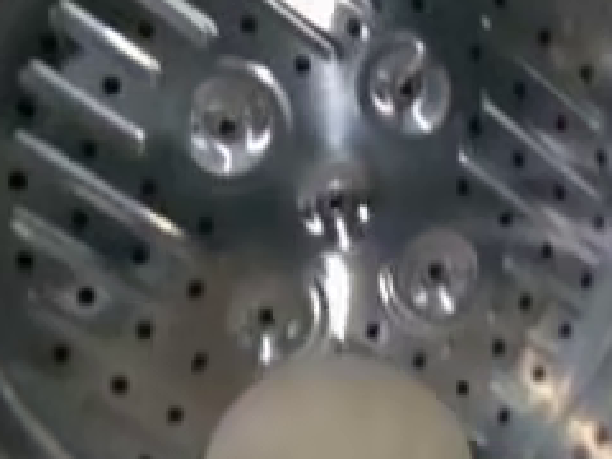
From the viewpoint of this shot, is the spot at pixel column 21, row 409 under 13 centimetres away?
no
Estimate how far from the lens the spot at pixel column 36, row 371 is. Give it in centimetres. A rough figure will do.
About 30 centimetres.
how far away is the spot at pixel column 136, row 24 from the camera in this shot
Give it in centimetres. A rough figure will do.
31 centimetres.
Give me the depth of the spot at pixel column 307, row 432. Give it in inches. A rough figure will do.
9 inches from the camera.
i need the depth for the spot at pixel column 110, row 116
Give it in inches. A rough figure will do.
That's 12 inches.
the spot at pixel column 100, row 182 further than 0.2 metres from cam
yes
